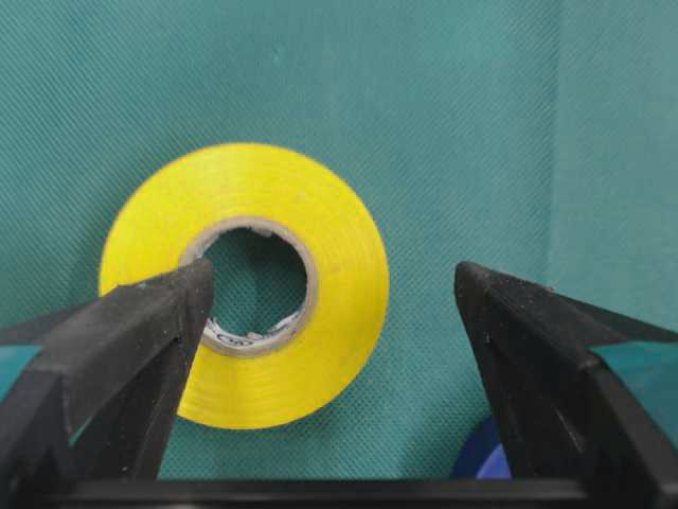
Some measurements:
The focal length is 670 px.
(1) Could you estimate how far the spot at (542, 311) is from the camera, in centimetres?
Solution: 12 centimeters
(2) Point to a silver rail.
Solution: no silver rail in this image
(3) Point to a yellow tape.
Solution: (246, 284)
